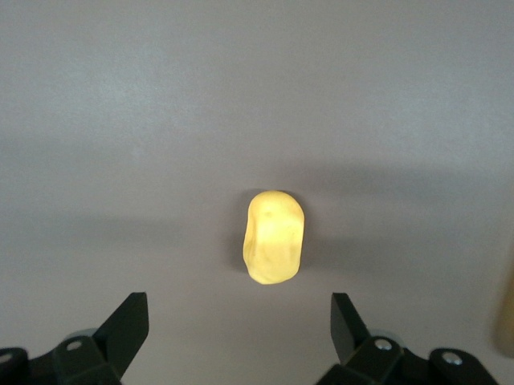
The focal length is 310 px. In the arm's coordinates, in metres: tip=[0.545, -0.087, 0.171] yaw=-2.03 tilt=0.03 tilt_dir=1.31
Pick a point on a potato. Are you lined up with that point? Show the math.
Potato: at (274, 236)
Spot straight below the gripper: (252, 248)
Gap right in the picture ≈ 0.021 m
Gap up in the picture ≈ 0.012 m
Picture right, in the arm's axes = (cos(yaw), sin(yaw)) = (cos(-2.03), sin(-2.03)) = (-0.443, -0.896)
Picture up, in the arm's axes = (-sin(yaw), cos(yaw)) = (0.896, -0.443)
Move = gap right × picture right + gap up × picture up = 0.021 × (-0.443, -0.896) + 0.012 × (0.896, -0.443) = (0.001, -0.024) m
Goal = tip + move = (0.545, -0.087) + (0.001, -0.024) = (0.546, -0.111) m
Distance to move = √(0.001² + (-0.024)²) = 0.024 m
Lined up (within 0.02 m)? 0.024 ≥ 0.02, so no
